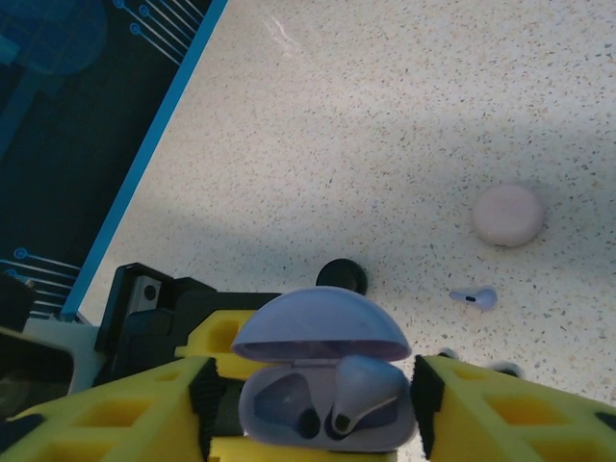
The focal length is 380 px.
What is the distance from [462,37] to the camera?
374 millimetres

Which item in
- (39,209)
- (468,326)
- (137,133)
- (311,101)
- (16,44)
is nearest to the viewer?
(468,326)

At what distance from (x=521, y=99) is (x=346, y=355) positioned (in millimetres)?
316

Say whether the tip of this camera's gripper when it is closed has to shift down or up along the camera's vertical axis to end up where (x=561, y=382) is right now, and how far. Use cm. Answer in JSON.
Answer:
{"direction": "down", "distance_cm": 6.1}

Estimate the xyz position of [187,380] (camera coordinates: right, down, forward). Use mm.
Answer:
(-25, 30, 77)

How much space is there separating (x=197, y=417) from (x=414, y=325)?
0.815 ft

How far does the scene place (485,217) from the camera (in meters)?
0.284

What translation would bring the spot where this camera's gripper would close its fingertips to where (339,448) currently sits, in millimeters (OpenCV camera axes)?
(6, 19, 1)

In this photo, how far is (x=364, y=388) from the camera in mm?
91

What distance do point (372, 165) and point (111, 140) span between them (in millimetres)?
523

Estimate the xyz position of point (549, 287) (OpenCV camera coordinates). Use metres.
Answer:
(0.168, 0.037, 0.262)

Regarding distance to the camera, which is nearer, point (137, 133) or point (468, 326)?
point (468, 326)

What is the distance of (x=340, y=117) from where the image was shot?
16.93 inches

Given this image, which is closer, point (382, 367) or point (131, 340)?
point (382, 367)

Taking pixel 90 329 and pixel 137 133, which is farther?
pixel 137 133

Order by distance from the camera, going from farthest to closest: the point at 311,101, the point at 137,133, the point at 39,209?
the point at 137,133 → the point at 39,209 → the point at 311,101

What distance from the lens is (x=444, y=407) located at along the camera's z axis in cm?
7.8

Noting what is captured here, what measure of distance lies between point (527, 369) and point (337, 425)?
0.715ft

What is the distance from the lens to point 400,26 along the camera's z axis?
426mm

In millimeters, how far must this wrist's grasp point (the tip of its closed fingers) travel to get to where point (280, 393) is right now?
16

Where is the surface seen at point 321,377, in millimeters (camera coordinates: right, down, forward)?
(3, 38, 100)

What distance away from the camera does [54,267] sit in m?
0.653

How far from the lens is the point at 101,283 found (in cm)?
60.6

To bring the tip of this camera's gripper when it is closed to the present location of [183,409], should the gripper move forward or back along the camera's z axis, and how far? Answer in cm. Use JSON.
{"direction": "back", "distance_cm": 1.7}

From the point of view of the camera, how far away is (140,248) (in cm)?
57.4

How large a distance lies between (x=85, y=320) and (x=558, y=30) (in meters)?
0.715

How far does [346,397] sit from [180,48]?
0.797 meters
